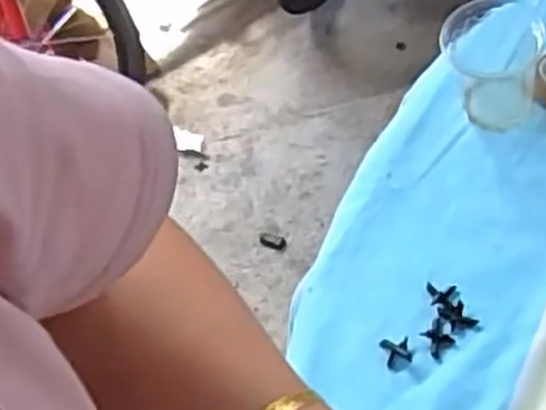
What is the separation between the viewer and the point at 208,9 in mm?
2079

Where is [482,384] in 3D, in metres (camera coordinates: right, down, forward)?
(0.129, 0.112, 0.507)

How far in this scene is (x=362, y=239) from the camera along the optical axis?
59.3 centimetres

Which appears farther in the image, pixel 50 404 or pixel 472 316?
pixel 472 316

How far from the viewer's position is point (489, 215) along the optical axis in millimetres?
572

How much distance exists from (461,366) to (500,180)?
0.147m

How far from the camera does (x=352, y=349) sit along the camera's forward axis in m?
0.540

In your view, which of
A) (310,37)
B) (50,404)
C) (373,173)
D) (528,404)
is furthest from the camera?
(310,37)

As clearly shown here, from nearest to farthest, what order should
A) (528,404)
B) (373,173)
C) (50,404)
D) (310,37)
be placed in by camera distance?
1. (50,404)
2. (528,404)
3. (373,173)
4. (310,37)

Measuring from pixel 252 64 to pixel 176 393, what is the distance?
5.410 ft

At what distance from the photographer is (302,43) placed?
1916 millimetres

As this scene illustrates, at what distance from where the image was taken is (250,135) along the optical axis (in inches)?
70.63

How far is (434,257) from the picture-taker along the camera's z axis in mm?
561

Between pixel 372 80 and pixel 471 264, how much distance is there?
130.3cm

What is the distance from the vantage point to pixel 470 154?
1.992ft

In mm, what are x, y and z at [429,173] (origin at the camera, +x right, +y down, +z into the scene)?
(113, -23, 604)

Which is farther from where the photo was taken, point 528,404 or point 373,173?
point 373,173

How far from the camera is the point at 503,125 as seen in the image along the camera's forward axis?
613 mm

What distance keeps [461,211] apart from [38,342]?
391 mm

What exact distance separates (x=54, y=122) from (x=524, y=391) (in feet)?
1.139

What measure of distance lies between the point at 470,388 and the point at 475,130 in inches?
8.04

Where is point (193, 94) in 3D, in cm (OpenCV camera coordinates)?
(-16.8, -24.1, 190.4)
